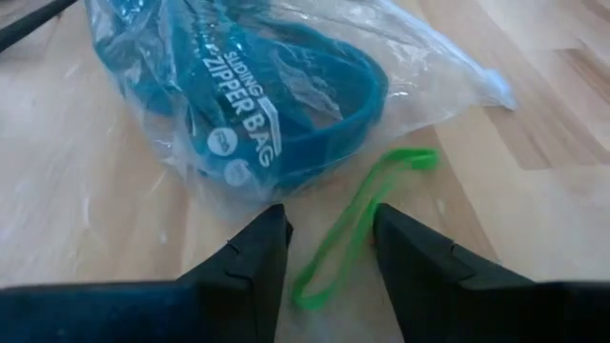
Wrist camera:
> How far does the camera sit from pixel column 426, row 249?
7 centimeters
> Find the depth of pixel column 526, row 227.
11 centimeters
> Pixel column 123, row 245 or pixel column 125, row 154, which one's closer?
Pixel column 123, row 245
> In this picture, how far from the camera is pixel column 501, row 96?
14 centimeters
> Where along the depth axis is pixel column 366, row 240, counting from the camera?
11 centimeters
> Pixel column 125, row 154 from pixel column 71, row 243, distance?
4 centimeters
